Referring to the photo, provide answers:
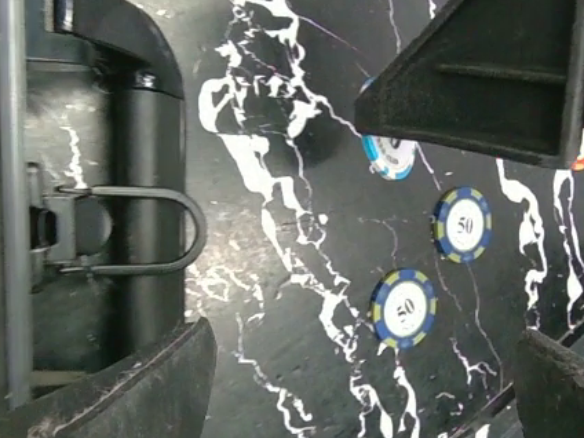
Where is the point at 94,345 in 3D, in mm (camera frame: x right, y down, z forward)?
(-70, 45, 219)

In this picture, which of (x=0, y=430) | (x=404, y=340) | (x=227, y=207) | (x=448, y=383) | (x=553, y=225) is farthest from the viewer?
(x=553, y=225)

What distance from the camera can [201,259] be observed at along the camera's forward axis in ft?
0.78

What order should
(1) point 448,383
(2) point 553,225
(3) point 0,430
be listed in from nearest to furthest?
(3) point 0,430
(1) point 448,383
(2) point 553,225

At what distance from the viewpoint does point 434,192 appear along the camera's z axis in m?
0.30

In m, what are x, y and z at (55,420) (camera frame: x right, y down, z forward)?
(-0.034, 0.030, 0.090)

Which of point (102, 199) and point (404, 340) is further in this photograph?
point (404, 340)

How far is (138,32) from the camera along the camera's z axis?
19.6 cm

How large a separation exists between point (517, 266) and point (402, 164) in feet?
0.34

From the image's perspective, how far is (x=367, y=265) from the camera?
27.9 centimetres

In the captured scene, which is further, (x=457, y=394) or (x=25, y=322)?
(x=457, y=394)

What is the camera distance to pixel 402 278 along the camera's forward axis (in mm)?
288

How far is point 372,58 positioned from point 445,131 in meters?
0.10

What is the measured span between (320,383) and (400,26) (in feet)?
0.56

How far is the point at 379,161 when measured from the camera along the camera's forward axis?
0.921 feet

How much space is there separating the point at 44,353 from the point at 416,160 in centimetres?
18.2

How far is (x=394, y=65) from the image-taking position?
19.7cm

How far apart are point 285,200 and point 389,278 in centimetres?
6.6

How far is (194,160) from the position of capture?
23.7 cm

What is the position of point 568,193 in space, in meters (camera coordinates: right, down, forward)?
(0.172, -0.016, 0.355)

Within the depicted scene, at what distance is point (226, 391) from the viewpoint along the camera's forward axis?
0.25 m

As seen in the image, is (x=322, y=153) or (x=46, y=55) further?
(x=322, y=153)
